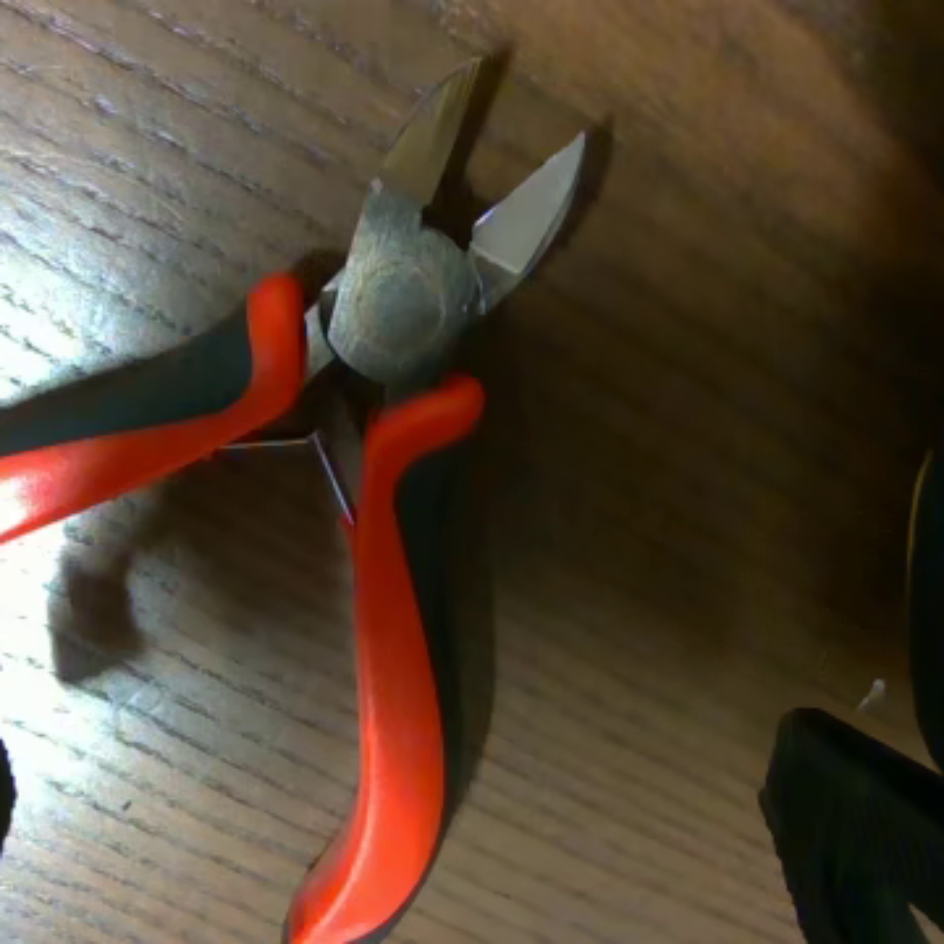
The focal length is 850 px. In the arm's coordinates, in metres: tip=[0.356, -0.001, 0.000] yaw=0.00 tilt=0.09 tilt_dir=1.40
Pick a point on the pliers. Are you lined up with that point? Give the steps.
Pliers: at (106, 433)
Spot straight below the gripper: (378, 778)
Gap right in the picture ~ -0.027 m
Gap up in the picture ~ 0.039 m
Picture right, in the arm's axes = (cos(yaw), sin(yaw)) = (cos(0.00), sin(0.00)) = (1.000, 0.000)
Picture up, in the arm's axes = (-sin(yaw), cos(yaw)) = (0.000, 1.000)
Move = gap right * picture right + gap up * picture up = -0.027 * (1.000, 0.000) + 0.039 * (0.000, 1.000) = (-0.027, 0.039) m
Target = tip + move = (0.356, -0.001) + (-0.027, 0.039) = (0.329, 0.038) m
Distance to move = sqrt((-0.027)**2 + 0.039**2) = 0.047 m
Lined up (within 0.02 m)? 0.047 >= 0.02, so no
